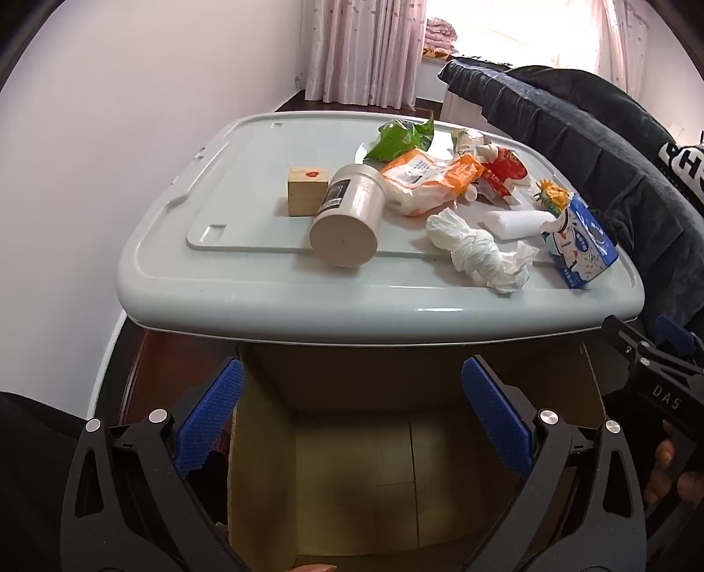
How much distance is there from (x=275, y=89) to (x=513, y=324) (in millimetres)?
1621

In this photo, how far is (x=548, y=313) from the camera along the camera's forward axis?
0.185 metres

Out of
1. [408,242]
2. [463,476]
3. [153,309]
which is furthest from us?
[463,476]

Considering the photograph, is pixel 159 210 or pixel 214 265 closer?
pixel 214 265

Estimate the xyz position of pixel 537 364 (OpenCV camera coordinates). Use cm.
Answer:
(25.3, 10.8, 29.9)

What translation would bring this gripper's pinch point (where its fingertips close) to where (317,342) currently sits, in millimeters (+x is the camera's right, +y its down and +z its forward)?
(-25, 4, 46)

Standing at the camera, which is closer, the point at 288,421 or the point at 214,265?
the point at 214,265

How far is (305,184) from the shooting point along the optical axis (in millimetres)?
214

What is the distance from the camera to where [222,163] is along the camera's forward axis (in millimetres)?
306

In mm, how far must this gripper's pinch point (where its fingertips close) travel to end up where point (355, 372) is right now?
162

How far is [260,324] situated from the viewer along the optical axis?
0.559 ft

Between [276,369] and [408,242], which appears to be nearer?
[408,242]

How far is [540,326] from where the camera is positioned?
185 millimetres

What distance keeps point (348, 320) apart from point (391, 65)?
202.6cm

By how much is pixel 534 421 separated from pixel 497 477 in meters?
0.443

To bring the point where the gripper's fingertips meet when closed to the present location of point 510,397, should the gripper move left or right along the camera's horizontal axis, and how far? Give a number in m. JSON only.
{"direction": "right", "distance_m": 0.052}

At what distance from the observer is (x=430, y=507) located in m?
0.339

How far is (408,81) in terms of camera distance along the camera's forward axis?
153.9 cm

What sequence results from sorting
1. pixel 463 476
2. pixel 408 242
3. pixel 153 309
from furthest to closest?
pixel 463 476, pixel 408 242, pixel 153 309

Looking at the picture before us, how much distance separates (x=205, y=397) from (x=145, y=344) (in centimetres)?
62.4

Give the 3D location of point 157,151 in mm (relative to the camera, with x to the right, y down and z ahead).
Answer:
(-499, -340, 483)

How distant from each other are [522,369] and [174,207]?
1.649ft

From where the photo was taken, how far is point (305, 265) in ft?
0.661

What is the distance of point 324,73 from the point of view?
59.50 inches

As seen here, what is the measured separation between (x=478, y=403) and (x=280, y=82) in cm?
176.8

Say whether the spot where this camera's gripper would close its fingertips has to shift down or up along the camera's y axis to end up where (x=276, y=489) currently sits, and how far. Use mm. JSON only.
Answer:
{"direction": "down", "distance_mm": 213}

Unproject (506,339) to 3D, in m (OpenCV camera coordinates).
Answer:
(0.122, 0.044, 0.190)
